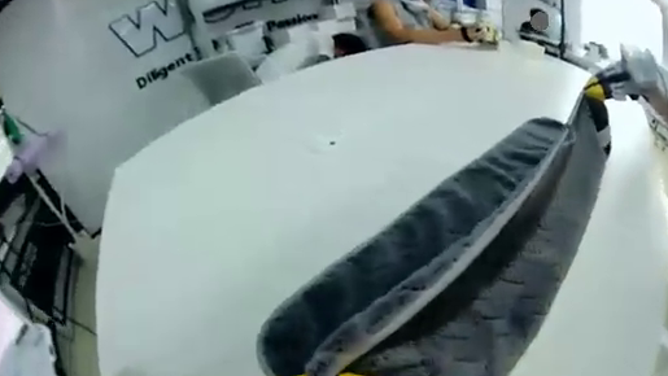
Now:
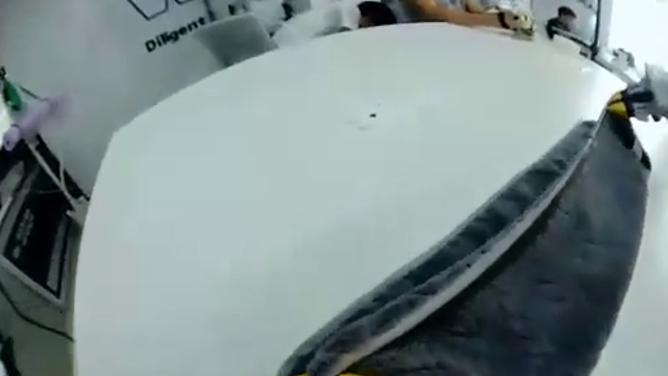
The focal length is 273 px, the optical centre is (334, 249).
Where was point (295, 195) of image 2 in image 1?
[276, 207]
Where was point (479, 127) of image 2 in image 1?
[427, 138]
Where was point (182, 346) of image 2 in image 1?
[193, 324]
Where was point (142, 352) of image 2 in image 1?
[160, 334]
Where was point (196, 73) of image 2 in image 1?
[185, 110]
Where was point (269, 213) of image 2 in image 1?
[257, 222]
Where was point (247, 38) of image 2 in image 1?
[231, 75]
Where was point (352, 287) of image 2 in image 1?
[318, 267]
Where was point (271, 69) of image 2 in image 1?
[255, 105]
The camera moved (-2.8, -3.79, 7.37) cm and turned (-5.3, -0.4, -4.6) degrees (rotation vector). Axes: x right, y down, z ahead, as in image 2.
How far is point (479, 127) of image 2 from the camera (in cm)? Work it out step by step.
Same point in image 1: (427, 138)
Lens distortion: too large to triangulate
Estimated depth ≈ 30.5 cm
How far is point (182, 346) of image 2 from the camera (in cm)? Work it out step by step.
Same point in image 1: (193, 324)
Lens distortion: too large to triangulate
Estimated depth ≈ 19.5 cm
